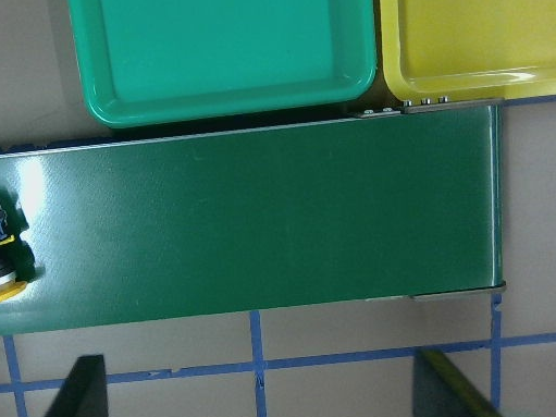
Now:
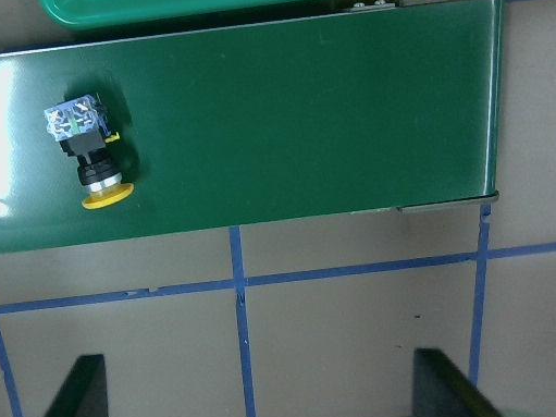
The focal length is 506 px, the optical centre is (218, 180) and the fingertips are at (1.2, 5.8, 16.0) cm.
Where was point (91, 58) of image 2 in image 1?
[117, 157]
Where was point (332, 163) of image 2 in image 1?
[343, 254]
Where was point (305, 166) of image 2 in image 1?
[318, 256]
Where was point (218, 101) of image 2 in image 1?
[234, 196]
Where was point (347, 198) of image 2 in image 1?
[355, 287]
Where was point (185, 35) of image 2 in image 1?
[206, 137]
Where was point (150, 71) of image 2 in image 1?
[172, 169]
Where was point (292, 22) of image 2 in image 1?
[303, 126]
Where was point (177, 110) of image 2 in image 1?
[196, 204]
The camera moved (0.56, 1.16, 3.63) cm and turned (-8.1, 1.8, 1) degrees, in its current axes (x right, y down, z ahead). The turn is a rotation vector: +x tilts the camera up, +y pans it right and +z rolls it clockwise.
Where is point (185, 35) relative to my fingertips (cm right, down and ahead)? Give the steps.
Match in image 1: (206, 137)
Lens distortion: small
Corrected for the turn = (206, 137) rotated by (8.1, -1.8, -1) degrees = (188, 64)
Shift in y = 64 - 35 = 29 px
Pixels from centre = 64 - 180 = -116 px
Depth = (focal length * move down - pixels from centre * move ahead) / shift = (506 * 1.16 - (-116) * 3.63) / 29 = (586.96 - (-421.08)) / 29 = 1008.04 / 29 = 34.8 cm
Right of the camera = (x - centre x) * depth / focal length = (185 - 218) * 34.8 / 506 = -2.3 cm
Down from the camera = (y - centre y) * depth / focal length = (35 - 180) * 34.8 / 506 = -10.0 cm
Offset = (right, down, depth) - fingertips = (-2.3, -10.0, 34.8) - (1.2, 5.8, 16.0) = (-3.5, -15.8, 18.8) cm
If I closed now, would that point be between the fingertips? no
